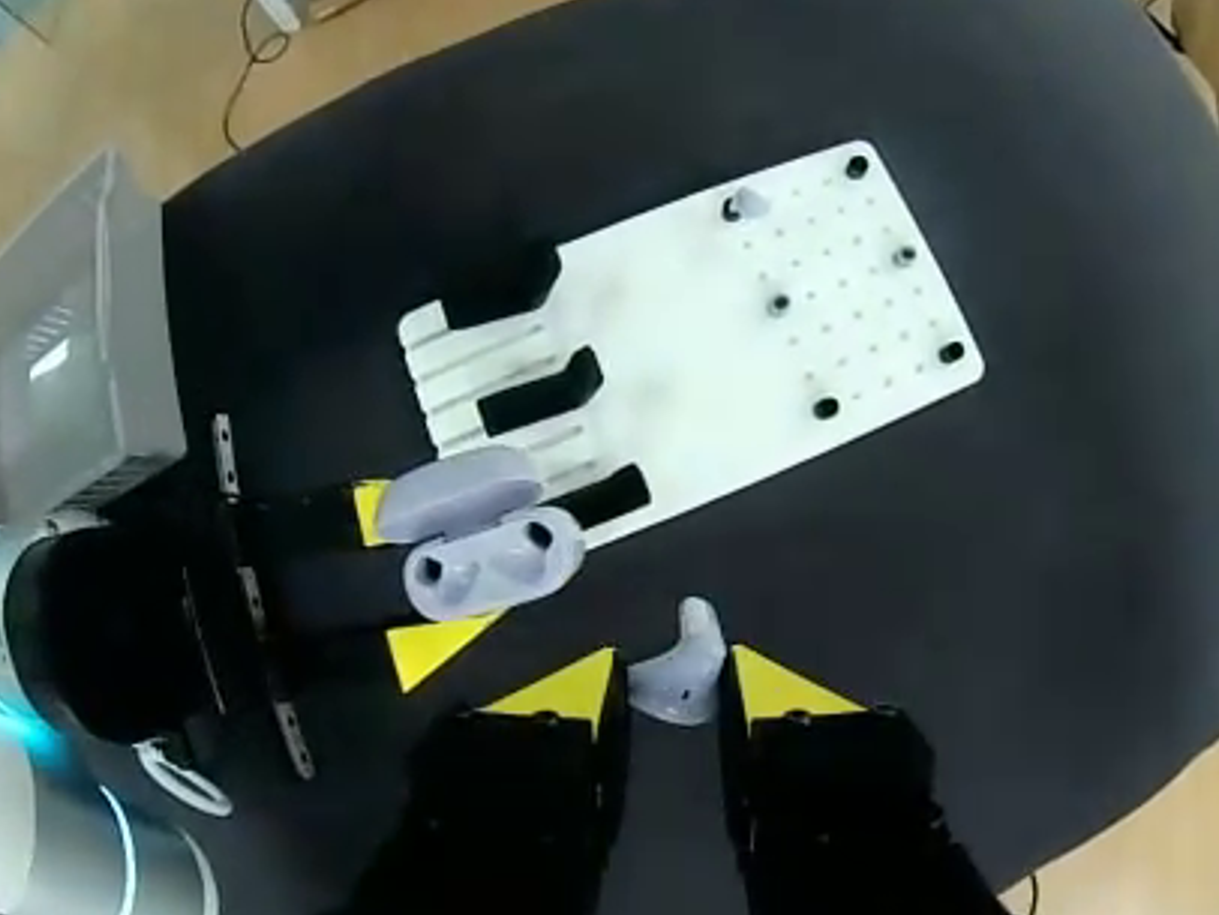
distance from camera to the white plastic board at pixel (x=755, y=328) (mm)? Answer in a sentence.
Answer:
The white plastic board at pixel (x=755, y=328) sits about 333mm away.
